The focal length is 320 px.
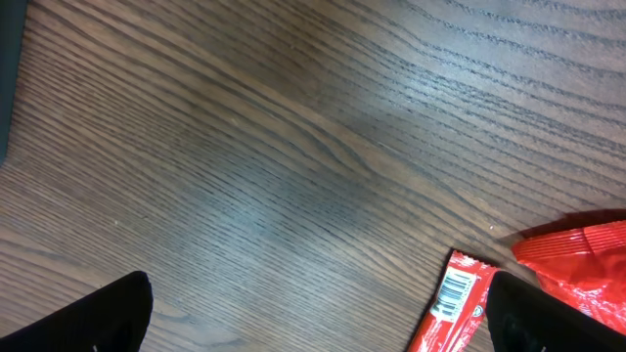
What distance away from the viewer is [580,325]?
0.06 m

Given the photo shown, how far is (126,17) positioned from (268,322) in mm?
192

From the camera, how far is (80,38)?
155 millimetres

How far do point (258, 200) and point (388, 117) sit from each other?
0.272 ft

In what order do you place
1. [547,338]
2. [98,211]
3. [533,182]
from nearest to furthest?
[547,338] < [533,182] < [98,211]

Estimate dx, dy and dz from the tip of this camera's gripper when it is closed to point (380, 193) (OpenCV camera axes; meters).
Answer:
(0.037, -0.025, 0.076)

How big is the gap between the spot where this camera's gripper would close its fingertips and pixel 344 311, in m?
0.12

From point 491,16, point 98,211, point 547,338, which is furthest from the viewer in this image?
point 98,211

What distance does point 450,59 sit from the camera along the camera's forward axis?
0.14 meters

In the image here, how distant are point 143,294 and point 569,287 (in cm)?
20.5

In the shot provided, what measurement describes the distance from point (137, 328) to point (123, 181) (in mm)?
117

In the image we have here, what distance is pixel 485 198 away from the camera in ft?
0.55

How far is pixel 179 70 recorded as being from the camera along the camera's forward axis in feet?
0.51

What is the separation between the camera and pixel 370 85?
0.15 meters

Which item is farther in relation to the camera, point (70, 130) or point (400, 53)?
point (70, 130)

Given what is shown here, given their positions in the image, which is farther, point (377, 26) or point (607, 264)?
point (607, 264)

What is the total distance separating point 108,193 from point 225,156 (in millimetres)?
77

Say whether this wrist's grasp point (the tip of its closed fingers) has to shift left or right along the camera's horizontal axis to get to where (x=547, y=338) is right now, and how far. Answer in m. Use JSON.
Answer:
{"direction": "right", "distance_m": 0.048}

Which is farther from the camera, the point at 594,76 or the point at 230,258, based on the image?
the point at 230,258

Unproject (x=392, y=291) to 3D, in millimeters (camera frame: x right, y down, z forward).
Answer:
(48, 70, 193)

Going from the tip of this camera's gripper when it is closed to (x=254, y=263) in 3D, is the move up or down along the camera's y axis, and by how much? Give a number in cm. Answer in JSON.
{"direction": "down", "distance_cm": 1.9}

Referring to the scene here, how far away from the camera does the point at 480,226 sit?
0.567 feet

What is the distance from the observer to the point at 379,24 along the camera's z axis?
0.467ft

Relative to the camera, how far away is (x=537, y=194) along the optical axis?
16.4 cm

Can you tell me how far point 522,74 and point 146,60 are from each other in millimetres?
180

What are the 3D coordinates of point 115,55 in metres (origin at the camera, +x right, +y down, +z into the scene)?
(-0.098, -0.060, 0.156)

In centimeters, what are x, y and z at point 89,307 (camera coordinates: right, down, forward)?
(-5.1, 3.0, 7.2)
